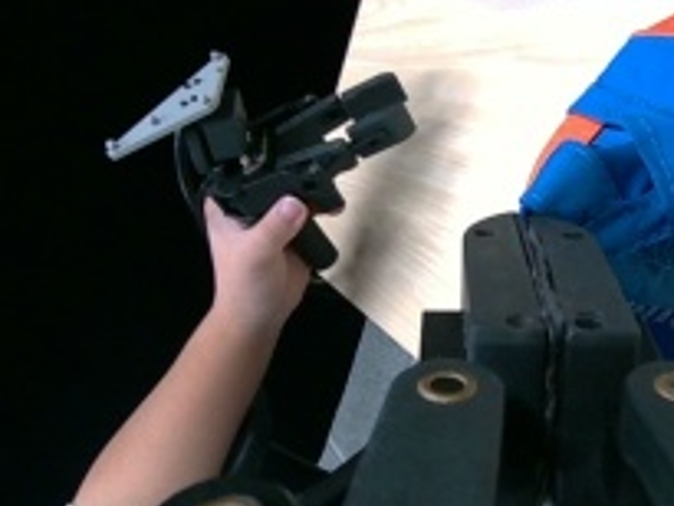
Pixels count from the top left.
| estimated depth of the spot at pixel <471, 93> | 46 cm |
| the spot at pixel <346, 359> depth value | 178 cm |
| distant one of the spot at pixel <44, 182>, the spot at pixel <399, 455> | The spot at pixel <44, 182> |
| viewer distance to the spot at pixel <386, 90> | 46 cm |
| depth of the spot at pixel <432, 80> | 51 cm |
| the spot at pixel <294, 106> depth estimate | 49 cm |
